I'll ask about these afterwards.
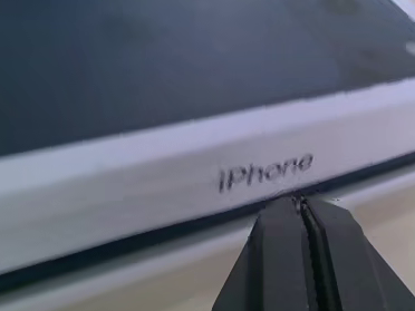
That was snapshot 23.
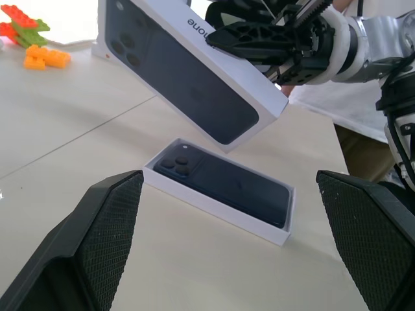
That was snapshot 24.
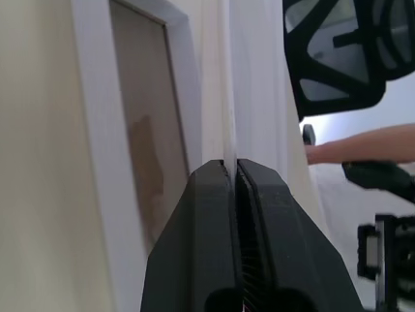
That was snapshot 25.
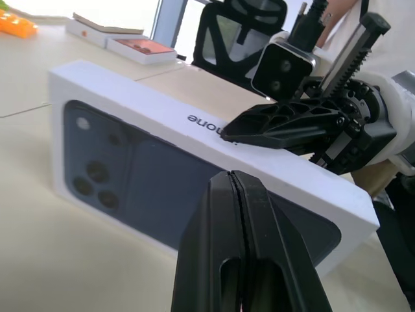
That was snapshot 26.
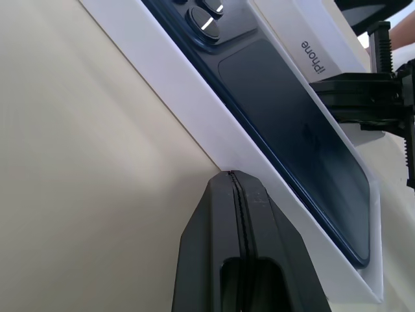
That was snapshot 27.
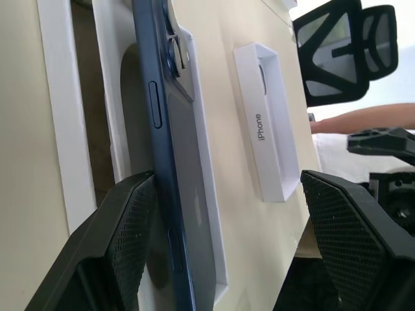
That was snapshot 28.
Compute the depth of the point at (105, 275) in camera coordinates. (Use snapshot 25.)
It's about 16.3 cm away.
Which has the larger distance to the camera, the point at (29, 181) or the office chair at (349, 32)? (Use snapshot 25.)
Farther: the office chair at (349, 32)
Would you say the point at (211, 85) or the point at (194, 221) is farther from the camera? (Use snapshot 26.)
The point at (211, 85) is more distant.
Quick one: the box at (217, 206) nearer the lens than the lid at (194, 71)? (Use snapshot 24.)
No.
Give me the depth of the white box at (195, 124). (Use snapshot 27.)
It's 9.9 cm away.
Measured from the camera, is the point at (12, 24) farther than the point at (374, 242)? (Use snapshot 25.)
No.
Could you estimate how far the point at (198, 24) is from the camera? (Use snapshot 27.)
Close to 9.5 cm.
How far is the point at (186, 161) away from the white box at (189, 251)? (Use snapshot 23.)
Somewhere around 3.1 cm.
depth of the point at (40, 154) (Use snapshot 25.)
The point at (40, 154) sits about 14.3 cm away.
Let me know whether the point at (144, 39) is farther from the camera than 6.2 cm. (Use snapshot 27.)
Yes.
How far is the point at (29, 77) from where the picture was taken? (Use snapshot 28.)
Around 9.8 cm.
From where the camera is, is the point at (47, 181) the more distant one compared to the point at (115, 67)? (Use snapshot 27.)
No.
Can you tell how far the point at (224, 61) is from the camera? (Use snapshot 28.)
It's about 25.2 cm away.
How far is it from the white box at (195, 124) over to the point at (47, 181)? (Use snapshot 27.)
Approximately 5.3 cm.
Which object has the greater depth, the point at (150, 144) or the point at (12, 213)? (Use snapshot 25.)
I'd go with the point at (150, 144).
